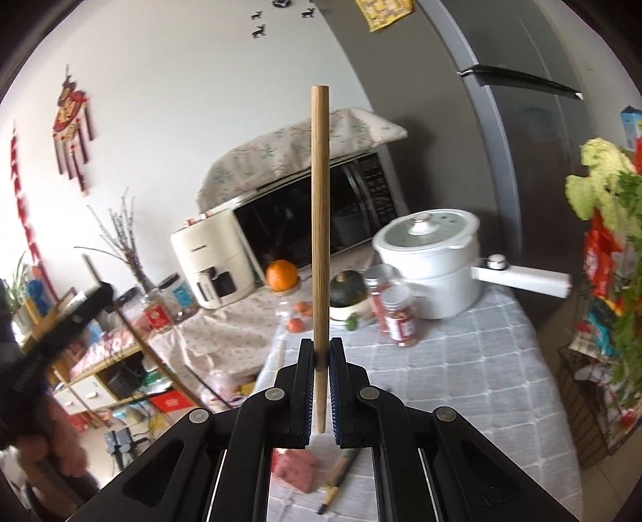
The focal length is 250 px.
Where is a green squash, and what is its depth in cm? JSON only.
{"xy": [348, 290], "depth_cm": 56.7}
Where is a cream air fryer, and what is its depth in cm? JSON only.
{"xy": [208, 249], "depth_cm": 69.4}
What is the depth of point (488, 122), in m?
0.37
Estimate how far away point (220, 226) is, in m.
0.71
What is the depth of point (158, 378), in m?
0.79
